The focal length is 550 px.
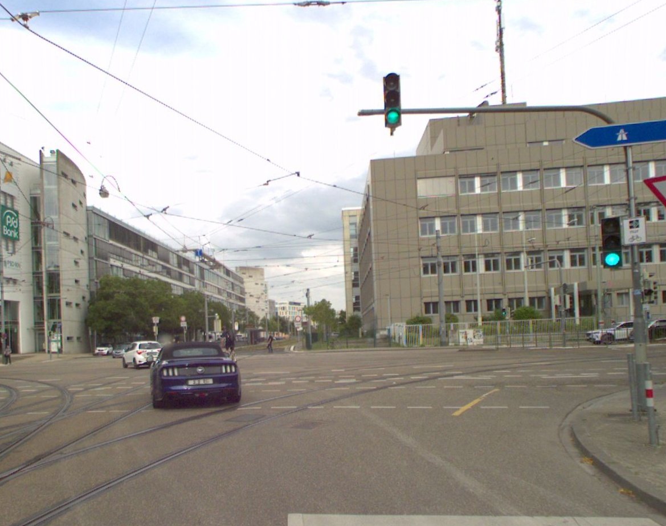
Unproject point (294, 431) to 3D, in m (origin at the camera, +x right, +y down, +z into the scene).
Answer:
(-0.60, 2.45, 7.93)

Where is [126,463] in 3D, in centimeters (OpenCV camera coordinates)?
(-242, 230, 597)

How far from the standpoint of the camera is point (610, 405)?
33.5 feet

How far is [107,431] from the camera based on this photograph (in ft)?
26.3

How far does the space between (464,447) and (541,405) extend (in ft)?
14.1

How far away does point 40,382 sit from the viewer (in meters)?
18.7

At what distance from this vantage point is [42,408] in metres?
11.2

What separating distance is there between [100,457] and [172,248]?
22116 millimetres

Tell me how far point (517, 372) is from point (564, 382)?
281 centimetres

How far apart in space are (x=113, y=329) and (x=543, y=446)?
70.4 metres

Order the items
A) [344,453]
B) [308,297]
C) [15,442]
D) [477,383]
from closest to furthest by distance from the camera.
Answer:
[344,453] < [15,442] < [477,383] < [308,297]

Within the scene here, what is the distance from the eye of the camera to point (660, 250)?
67.7 metres

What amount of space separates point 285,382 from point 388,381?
2956 mm

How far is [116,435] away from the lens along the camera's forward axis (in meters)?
7.73

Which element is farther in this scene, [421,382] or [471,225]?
[471,225]

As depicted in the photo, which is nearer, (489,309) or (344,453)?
(344,453)

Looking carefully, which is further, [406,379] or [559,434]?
[406,379]

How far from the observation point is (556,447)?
7.27m

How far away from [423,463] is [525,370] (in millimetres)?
12527

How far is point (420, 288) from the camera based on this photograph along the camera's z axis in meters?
67.0

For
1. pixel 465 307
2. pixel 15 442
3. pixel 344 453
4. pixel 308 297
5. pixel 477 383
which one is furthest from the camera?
pixel 465 307

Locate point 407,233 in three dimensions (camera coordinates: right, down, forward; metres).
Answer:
(8.27, -3.11, 67.88)

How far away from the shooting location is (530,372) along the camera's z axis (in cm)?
1719
